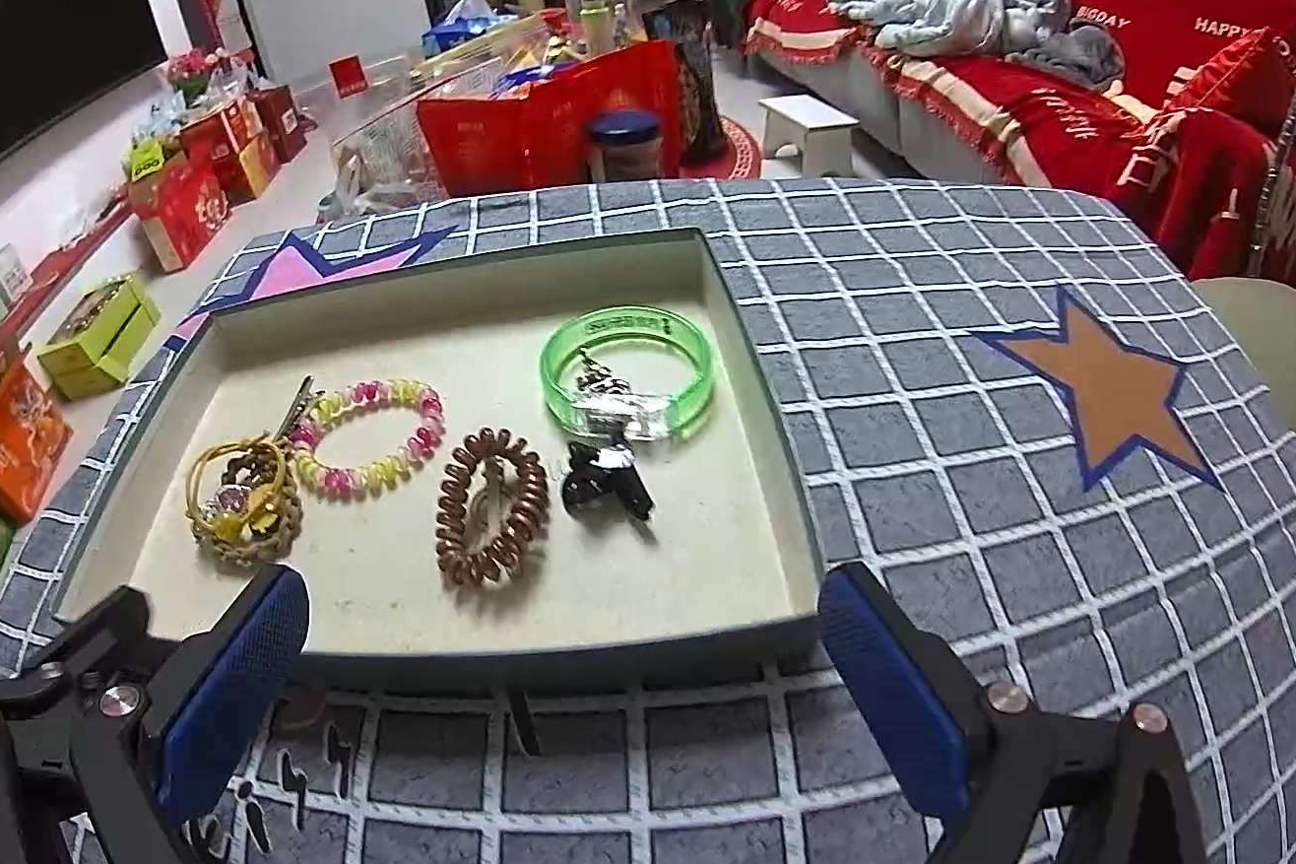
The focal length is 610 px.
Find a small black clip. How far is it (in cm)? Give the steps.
Position in the image: (607, 470)
Edges: (567, 472), (643, 483)
Size in pixels = sqrt((643 - 567)^2 + (483 - 472)^2) = 77 px
True size: about 2.8 cm
Distance = focal length * true size / size in pixels = 610 * 2.8 / 77 = 22.2 cm
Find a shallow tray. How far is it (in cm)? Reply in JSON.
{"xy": [722, 576], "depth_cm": 19.5}
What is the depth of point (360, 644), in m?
0.193
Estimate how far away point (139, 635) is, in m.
0.142
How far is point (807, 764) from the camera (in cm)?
14.4
